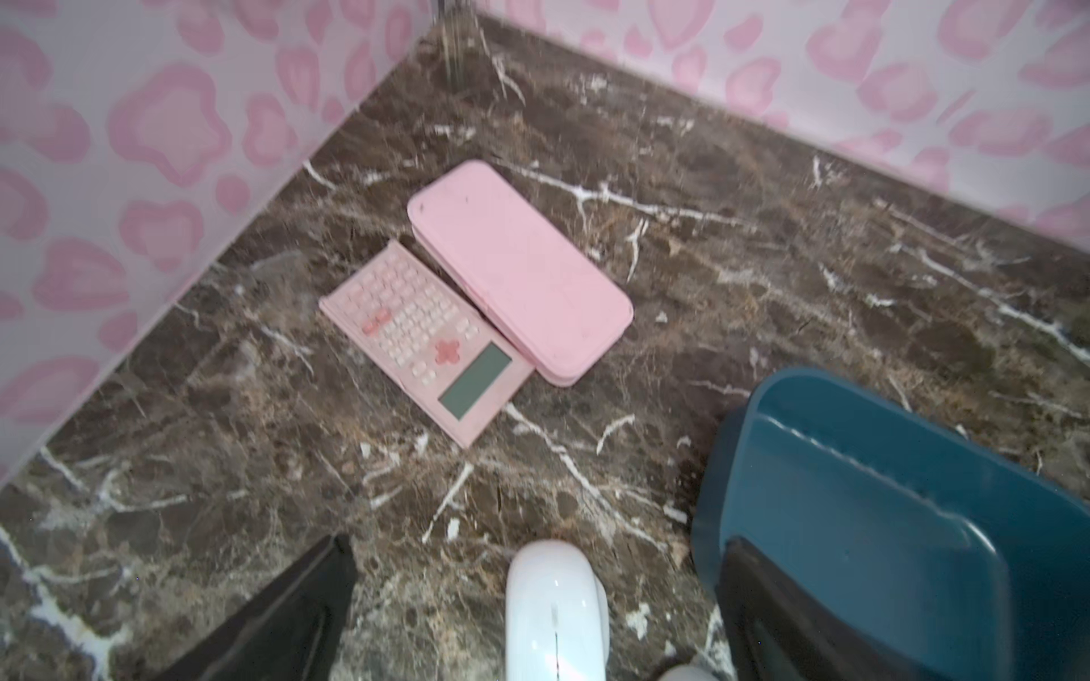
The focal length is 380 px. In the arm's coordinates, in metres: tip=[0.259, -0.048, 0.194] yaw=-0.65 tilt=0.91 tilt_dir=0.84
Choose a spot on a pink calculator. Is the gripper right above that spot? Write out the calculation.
Pink calculator: at (423, 342)
Where the gripper would land: (505, 539)
Error right in the image ≈ -0.067 m
Error up in the image ≈ 0.129 m
Image right, in the arm's axes = (cos(yaw), sin(yaw)) = (cos(-0.65), sin(-0.65)) = (0.796, -0.605)
Image up, in the arm's axes = (-sin(yaw), cos(yaw)) = (0.605, 0.796)
Move = error right × image right + error up × image up = -0.067 × (0.796, -0.605) + 0.129 × (0.605, 0.796) = (0.025, 0.143) m
Target = tip + move = (0.259, -0.048) + (0.025, 0.143) = (0.284, 0.095) m
Length of the move = √(0.025² + 0.143²) = 0.145 m
Lined up (within 0.02 m)? 0.145 ≥ 0.02, so no
